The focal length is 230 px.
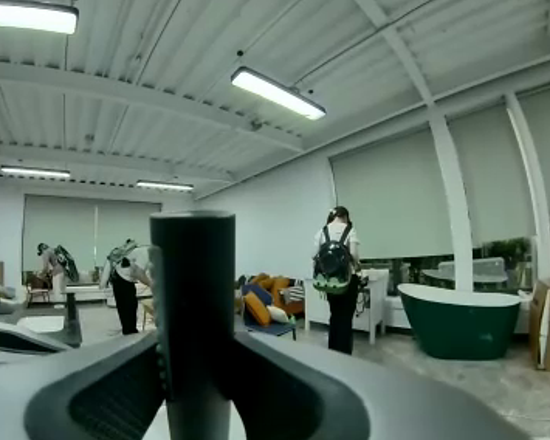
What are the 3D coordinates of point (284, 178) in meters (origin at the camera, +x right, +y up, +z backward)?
(0.175, 0.718, -4.158)

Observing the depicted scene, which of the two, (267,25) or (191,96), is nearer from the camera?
(267,25)

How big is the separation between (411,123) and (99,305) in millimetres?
5922

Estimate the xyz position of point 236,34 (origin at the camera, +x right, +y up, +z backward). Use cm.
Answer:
(-21.6, 144.2, -152.7)

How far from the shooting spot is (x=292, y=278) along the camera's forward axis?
396.0cm

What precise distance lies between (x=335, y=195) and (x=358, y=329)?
185.1 centimetres

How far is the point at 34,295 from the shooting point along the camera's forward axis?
2.701 metres

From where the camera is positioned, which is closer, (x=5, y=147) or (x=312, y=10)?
(x=312, y=10)

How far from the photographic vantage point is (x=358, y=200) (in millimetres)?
3387

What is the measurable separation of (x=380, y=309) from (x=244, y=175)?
3185 mm

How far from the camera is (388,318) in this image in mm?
2837

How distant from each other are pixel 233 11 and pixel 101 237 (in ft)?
15.355

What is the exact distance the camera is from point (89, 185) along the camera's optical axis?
3.751 m

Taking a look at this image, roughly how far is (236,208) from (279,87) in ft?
10.696

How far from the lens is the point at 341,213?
2340 millimetres

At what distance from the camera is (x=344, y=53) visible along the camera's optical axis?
1653 millimetres

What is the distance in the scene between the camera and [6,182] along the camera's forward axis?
2.603 metres

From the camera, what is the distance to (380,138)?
3.095 meters

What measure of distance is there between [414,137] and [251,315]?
288.5 cm

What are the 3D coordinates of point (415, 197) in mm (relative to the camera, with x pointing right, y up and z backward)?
(1775, 269, -2891)

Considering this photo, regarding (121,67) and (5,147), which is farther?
(5,147)
